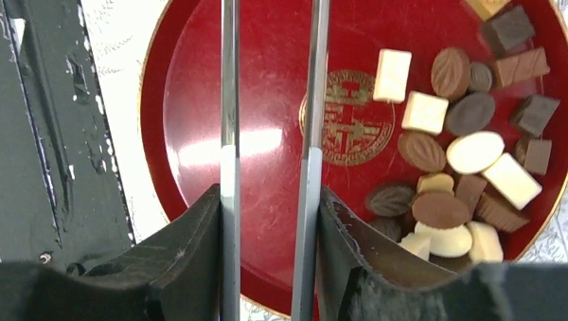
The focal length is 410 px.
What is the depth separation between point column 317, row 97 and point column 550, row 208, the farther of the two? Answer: approximately 151 mm
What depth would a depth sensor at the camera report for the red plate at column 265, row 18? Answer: approximately 300 mm
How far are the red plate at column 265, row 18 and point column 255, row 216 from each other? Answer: approximately 150 mm
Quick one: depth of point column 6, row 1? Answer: approximately 314 mm
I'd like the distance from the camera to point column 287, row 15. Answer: approximately 299 mm
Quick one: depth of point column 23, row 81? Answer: approximately 320 mm
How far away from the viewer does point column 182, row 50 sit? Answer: approximately 307 mm
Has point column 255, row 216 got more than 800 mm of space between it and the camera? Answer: no
